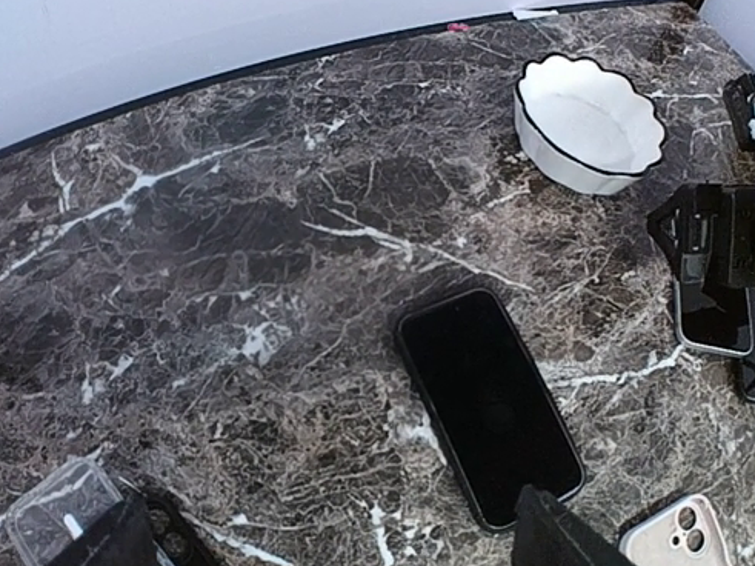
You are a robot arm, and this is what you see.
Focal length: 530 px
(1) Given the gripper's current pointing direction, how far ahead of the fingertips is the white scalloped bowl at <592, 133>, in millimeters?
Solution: 361
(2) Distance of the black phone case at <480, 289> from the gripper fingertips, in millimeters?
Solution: 266
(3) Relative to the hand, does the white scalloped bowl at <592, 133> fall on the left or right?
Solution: right
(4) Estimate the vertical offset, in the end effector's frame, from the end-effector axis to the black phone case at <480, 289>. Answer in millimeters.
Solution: 74 down
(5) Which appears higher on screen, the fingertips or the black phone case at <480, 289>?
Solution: the black phone case at <480, 289>
